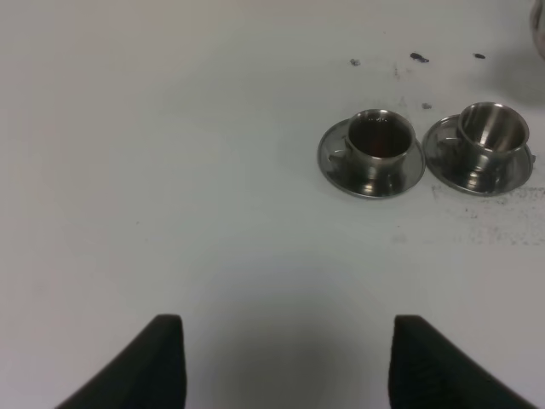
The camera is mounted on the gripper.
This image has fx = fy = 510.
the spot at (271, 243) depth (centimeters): 41.5
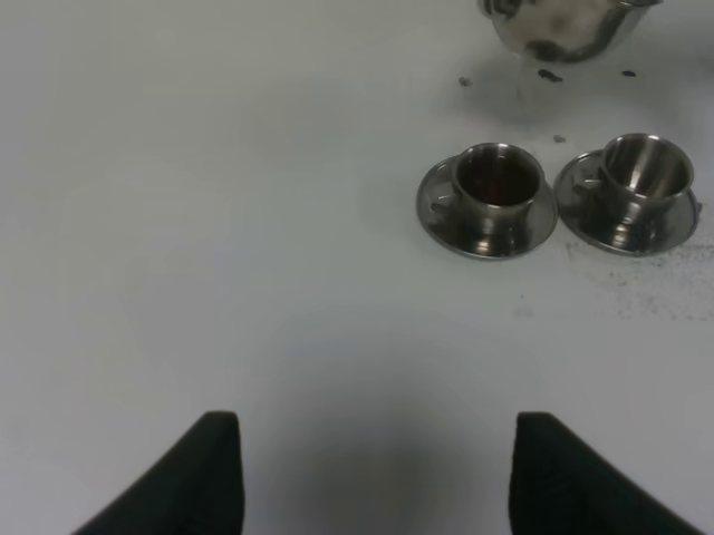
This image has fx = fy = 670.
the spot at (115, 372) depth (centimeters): 38.9
